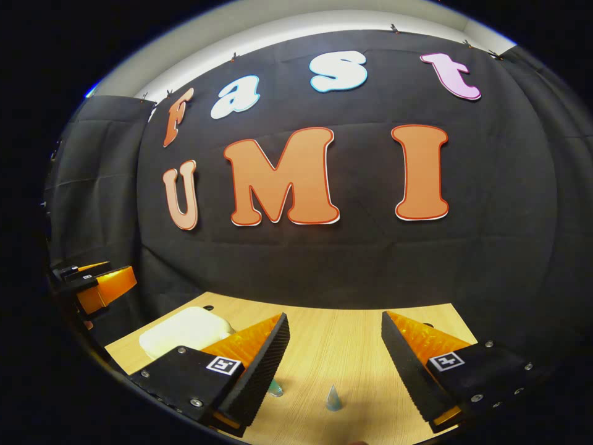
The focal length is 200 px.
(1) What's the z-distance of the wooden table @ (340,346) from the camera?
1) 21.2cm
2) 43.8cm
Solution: 2
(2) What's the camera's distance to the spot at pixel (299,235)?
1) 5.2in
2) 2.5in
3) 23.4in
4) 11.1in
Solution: 3
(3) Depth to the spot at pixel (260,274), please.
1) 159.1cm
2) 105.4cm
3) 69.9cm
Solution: 3
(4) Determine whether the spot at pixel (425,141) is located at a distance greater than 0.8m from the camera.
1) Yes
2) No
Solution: 2
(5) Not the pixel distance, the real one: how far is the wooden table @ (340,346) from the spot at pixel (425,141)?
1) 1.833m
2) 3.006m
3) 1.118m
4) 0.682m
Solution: 4
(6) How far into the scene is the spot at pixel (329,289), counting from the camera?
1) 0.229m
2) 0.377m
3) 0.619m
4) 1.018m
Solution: 3
